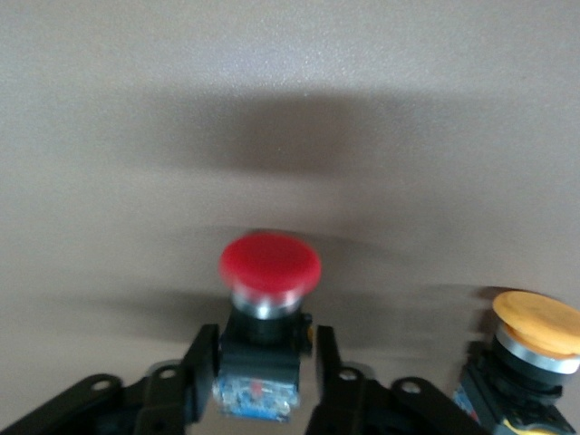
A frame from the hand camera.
**Question:** Check the distance from my fingertips to the button near (268, 313).
(A) 7 centimeters
(B) 4 centimeters
(C) 2 centimeters
**Answer:** (B)

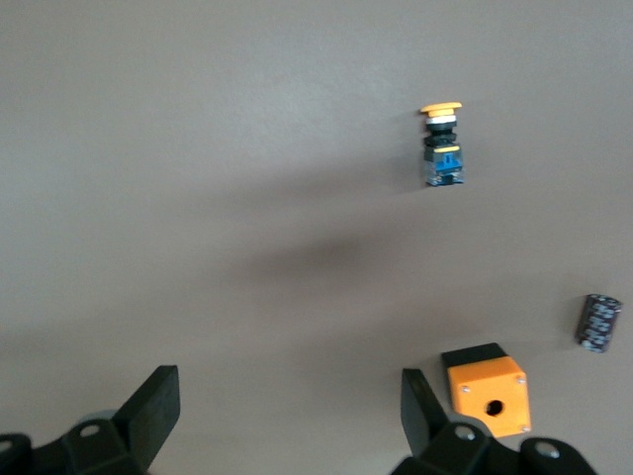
**Question:** Check the distance from my fingertips to the black cylinder.
(A) 27 centimeters
(B) 43 centimeters
**Answer:** (B)

